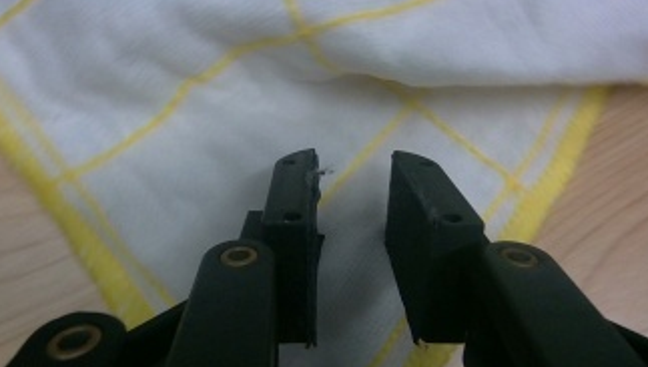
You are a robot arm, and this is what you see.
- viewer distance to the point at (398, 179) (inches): 3.6
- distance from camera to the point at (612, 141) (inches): 5.1
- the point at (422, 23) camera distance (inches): 4.5
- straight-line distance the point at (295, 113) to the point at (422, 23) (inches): 1.6
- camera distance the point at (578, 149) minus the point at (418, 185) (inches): 1.7
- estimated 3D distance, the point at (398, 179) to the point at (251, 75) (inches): 2.2
